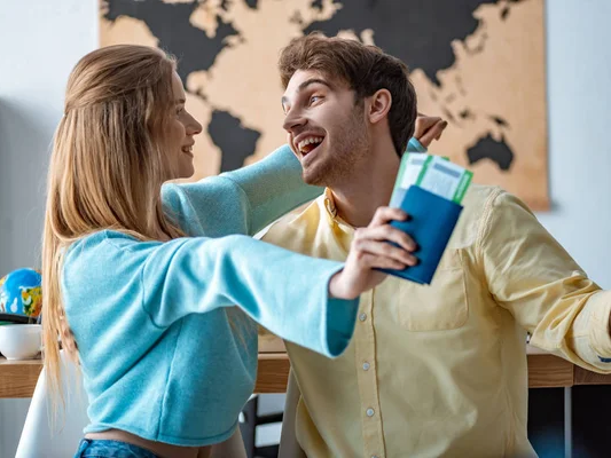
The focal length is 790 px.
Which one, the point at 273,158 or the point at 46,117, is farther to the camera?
the point at 46,117

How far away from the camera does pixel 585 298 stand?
125 cm

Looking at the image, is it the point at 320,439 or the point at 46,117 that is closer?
the point at 320,439

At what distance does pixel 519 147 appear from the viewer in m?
3.33

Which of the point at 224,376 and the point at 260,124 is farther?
the point at 260,124

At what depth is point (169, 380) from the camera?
3.75 ft

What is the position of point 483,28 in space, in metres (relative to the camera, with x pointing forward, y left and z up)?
(3.36, -0.76, 0.86)

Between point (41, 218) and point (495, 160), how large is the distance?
1.99m

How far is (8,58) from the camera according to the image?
3.43 m

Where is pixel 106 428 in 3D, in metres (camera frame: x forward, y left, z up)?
(1.18, 0.30, -0.30)

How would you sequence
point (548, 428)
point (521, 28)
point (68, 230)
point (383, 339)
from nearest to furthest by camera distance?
point (68, 230)
point (383, 339)
point (548, 428)
point (521, 28)

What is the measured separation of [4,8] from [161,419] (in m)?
2.85

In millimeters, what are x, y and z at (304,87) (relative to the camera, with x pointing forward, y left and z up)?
(1609, 2, 289)

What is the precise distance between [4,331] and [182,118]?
761 mm

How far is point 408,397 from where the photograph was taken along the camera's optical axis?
1429 millimetres

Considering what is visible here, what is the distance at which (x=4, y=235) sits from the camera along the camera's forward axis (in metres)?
3.42

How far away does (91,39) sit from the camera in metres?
3.42

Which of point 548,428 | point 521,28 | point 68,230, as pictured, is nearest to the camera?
point 68,230

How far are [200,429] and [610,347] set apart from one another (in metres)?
0.62

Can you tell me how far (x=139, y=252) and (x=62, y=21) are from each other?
2.69 metres

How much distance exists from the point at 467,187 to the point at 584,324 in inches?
20.6

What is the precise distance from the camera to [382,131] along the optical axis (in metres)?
1.66

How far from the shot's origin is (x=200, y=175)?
3368 mm
